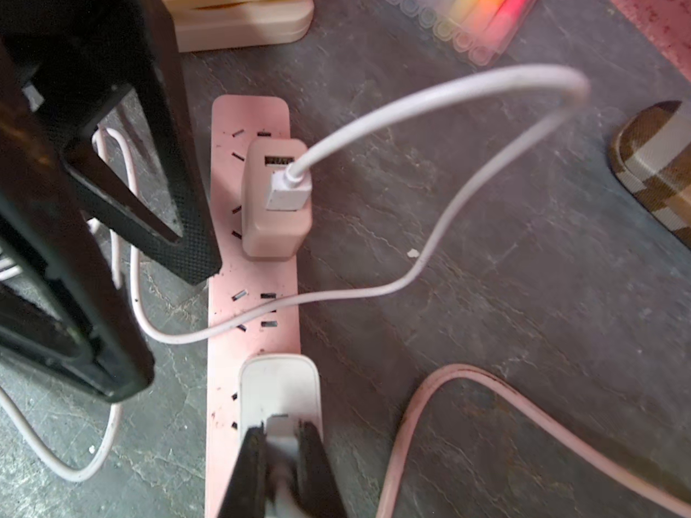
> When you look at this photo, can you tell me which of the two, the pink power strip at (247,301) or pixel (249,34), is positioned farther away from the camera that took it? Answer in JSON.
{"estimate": "pixel (249,34)"}
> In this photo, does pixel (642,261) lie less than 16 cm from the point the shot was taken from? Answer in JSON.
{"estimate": false}
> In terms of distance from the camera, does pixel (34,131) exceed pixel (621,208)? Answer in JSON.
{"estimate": false}
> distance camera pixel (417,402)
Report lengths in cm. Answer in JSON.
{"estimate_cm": 21}
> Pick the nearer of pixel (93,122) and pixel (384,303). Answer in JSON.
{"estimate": "pixel (93,122)"}
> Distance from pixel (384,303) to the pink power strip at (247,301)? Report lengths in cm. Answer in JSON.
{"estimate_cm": 9}
